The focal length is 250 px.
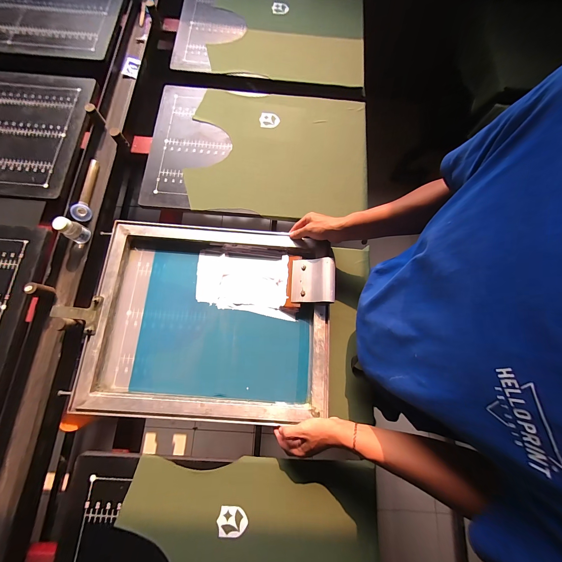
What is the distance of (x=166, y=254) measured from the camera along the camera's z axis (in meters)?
0.604

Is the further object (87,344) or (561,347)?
(87,344)

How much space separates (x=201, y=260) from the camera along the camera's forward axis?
60.1 centimetres

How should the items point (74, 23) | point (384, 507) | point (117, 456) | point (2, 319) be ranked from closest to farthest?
point (117, 456) → point (2, 319) → point (74, 23) → point (384, 507)

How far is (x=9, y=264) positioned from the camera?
0.585 m

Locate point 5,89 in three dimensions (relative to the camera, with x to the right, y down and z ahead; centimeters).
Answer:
(-83.4, -58.0, 74.5)

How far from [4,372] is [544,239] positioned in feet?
2.993

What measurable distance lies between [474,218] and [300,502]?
58.1 cm

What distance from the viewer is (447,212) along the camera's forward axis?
12.39 inches

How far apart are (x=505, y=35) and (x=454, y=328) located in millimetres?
1517

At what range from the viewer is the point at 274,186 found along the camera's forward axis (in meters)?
0.683

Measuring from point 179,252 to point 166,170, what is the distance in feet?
0.828

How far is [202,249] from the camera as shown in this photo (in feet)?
1.982

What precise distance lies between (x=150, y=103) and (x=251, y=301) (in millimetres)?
1093

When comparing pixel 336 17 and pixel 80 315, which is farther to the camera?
pixel 336 17

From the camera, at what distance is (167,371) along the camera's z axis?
0.528 metres

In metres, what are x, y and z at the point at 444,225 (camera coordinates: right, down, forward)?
(0.205, -0.070, 0.307)

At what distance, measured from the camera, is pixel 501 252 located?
9.13 inches

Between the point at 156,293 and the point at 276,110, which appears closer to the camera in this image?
the point at 156,293

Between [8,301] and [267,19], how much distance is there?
48.35 inches

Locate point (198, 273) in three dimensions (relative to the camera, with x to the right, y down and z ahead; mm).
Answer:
(-199, -19, 593)

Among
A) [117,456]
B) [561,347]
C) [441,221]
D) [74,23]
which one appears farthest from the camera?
[74,23]

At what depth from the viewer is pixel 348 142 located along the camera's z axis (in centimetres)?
72.2
